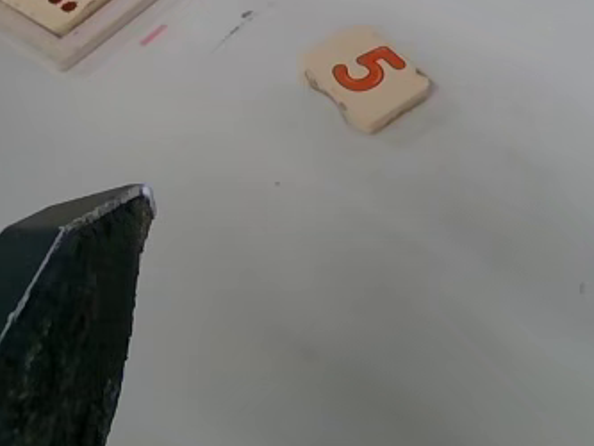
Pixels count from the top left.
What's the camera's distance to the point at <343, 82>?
about 208 millimeters

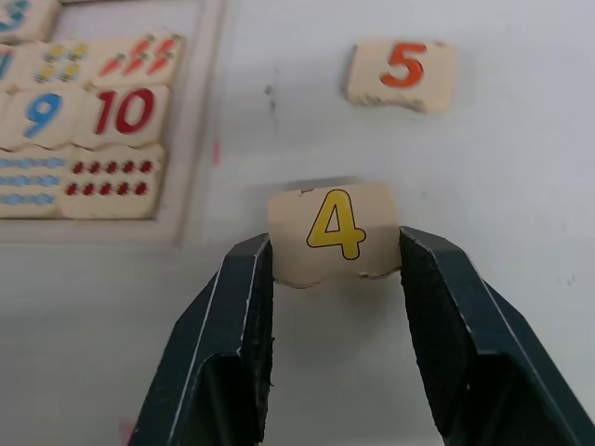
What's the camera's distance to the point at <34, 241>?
about 127 millimeters

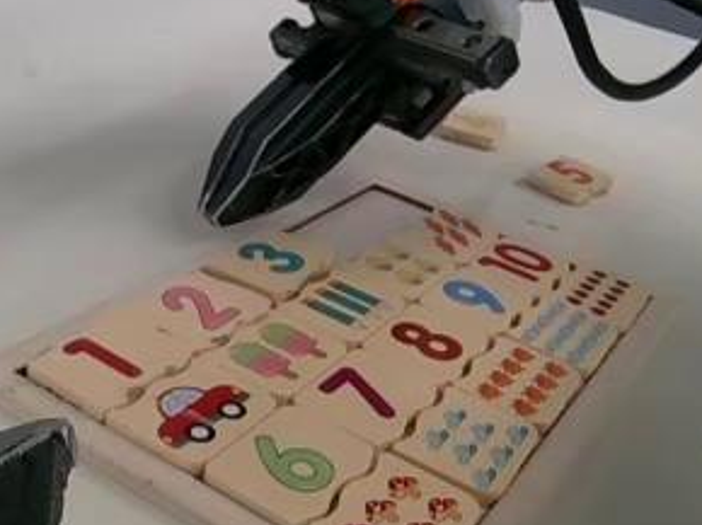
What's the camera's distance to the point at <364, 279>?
about 301 millimeters

